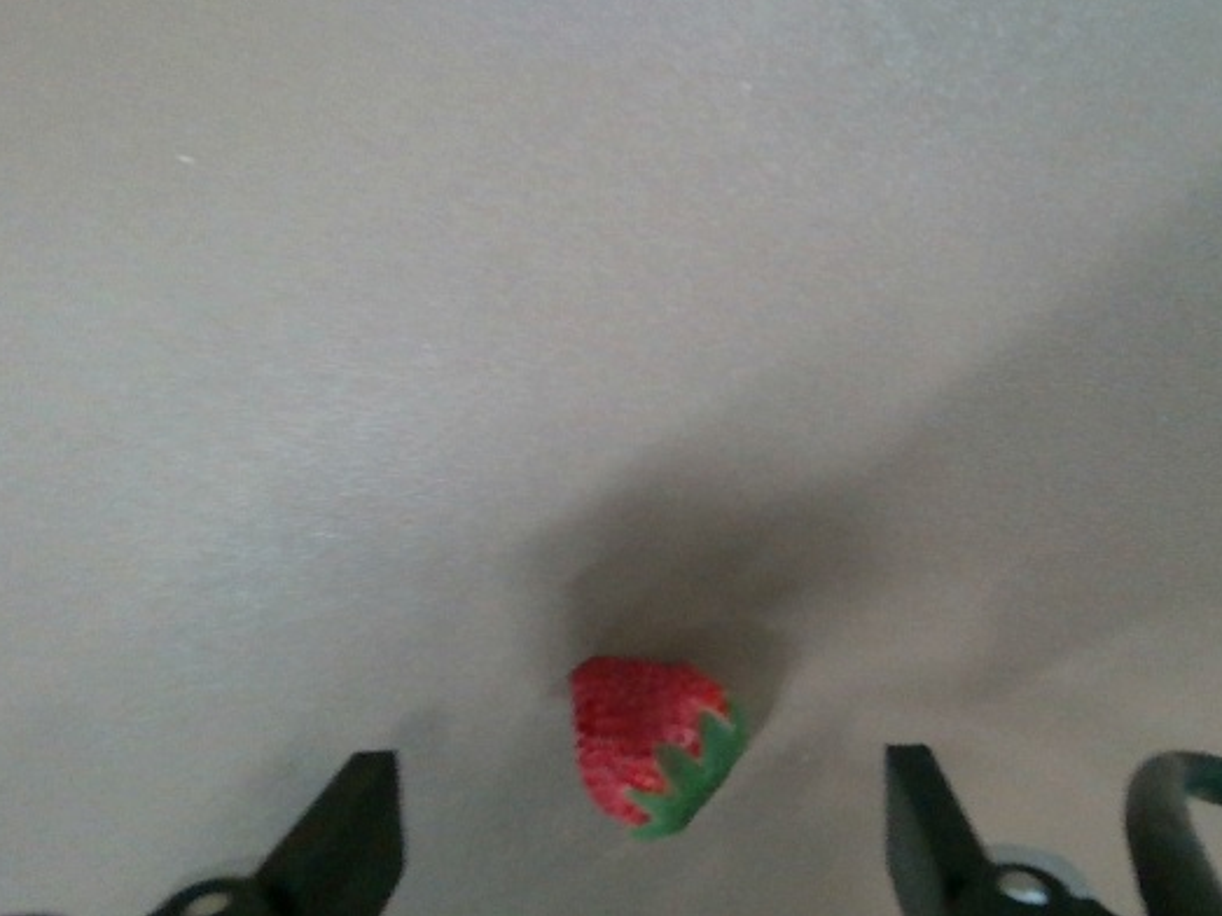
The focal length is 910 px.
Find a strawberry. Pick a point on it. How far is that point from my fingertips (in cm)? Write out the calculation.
Where the fingertips would meet: at (644, 765), depth ≈ 16.4 cm
Strawberry: at (660, 734), depth ≈ 16.8 cm
Forward = object depth - fingertip depth = 16.8 - 16.4 = 0.4 cm
Right of the fingertips ≈ 0.3 cm
Down from the fingertips ≈ -0.4 cm
Straight-line distance = sqrt(forward^2 + right^2 + down^2) = sqrt(0.4^2 + 0.3^2 + (-0.4)^2) = 0.6 cm
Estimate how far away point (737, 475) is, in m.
0.18
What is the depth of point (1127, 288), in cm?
16.7
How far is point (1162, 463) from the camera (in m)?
0.17
